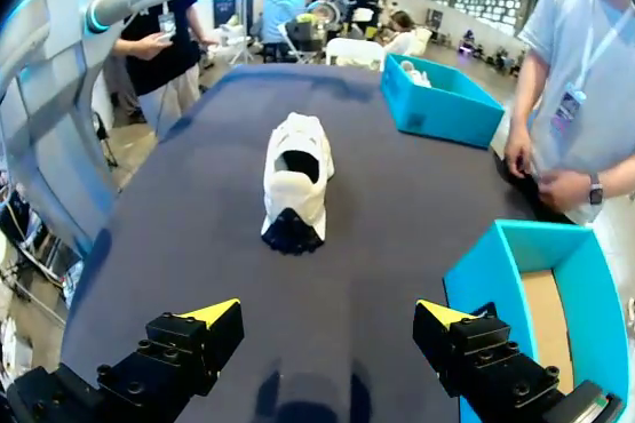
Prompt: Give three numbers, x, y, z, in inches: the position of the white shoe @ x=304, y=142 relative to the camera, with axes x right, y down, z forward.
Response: (-1.4, -4.2, 12.9)

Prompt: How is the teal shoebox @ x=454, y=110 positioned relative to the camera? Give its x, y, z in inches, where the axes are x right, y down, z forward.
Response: (12.7, -10.8, 20.3)

